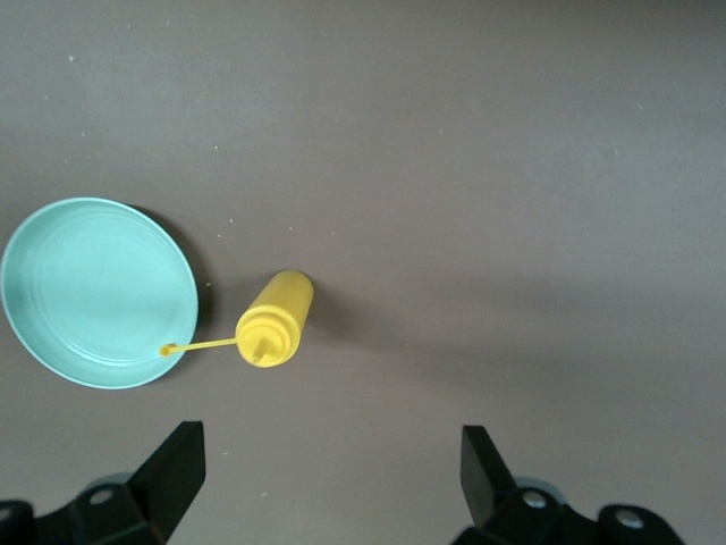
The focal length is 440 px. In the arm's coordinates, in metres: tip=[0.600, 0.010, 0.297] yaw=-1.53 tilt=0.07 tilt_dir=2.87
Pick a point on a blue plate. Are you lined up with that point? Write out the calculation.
Blue plate: pixel (99, 290)
Going straight down, the gripper lands at: (358, 281)
Error right in the image ≈ -0.273 m
Error up in the image ≈ -0.007 m
Image right, in the arm's axes = (cos(yaw), sin(yaw)) = (cos(-1.53), sin(-1.53)) = (0.041, -0.999)
Image up, in the arm's axes = (-sin(yaw), cos(yaw)) = (0.999, 0.041)
Move = error right · image right + error up · image up = -0.273 · (0.041, -0.999) + (-0.007) · (0.999, 0.041) = (-0.018, 0.272) m
Target = tip + move = (0.600, 0.010) + (-0.018, 0.272) = (0.582, 0.282) m
Length of the move = √((-0.018)² + 0.272²) = 0.273 m
Lined up (within 0.02 m)? 0.273 ≥ 0.02, so no
